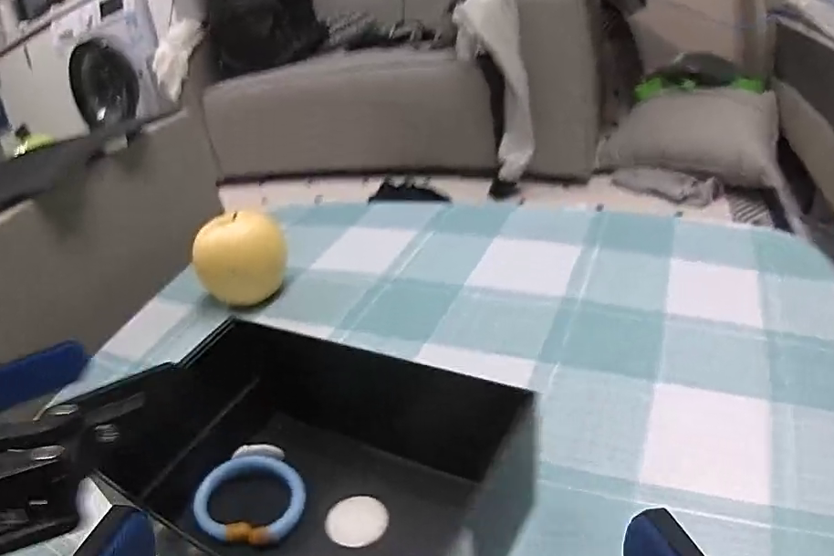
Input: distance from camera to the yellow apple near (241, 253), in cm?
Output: The yellow apple near (241, 253) is at a depth of 40.3 cm.
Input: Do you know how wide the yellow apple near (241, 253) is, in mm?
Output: Measured across, the yellow apple near (241, 253) comes to 74 mm.
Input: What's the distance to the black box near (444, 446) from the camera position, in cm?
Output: Seen from the camera, the black box near (444, 446) lies at a depth of 26.5 cm.
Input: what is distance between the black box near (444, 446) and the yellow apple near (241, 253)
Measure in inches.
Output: The actual distance between the black box near (444, 446) and the yellow apple near (241, 253) is close to 8.9 in.
